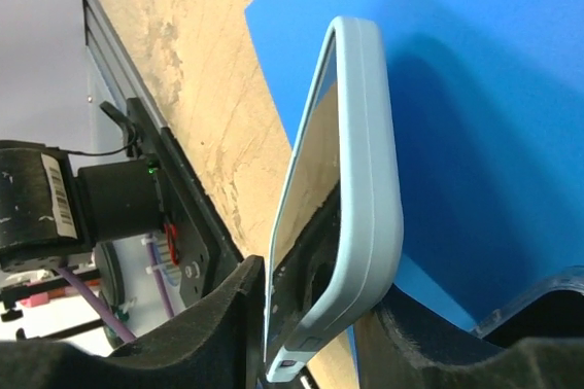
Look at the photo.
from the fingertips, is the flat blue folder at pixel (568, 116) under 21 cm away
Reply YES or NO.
YES
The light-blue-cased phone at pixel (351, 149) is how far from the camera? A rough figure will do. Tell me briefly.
The camera is 9 cm from the light-blue-cased phone at pixel (351, 149).
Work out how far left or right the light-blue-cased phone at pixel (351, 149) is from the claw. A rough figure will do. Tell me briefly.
1 cm to the right or so.
